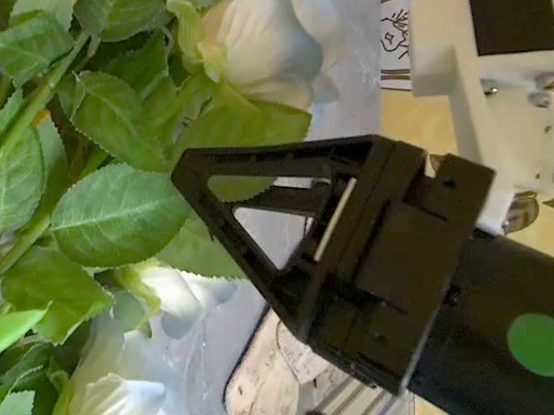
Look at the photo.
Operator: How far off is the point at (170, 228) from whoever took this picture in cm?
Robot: About 22.1 centimeters.
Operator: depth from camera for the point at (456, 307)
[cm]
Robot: The depth is 18.9 centimeters.
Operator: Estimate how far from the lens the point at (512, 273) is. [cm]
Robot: Around 19.0 centimeters.
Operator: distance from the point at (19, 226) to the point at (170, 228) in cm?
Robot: Around 6.0 centimeters.
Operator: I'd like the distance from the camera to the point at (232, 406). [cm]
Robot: Estimated at 40.5 centimeters.
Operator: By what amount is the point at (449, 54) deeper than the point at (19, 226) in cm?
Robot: 3.0 centimeters.
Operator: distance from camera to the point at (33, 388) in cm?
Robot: About 23.9 centimeters.
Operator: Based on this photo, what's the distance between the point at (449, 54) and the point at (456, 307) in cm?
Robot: Just about 9.1 centimeters.
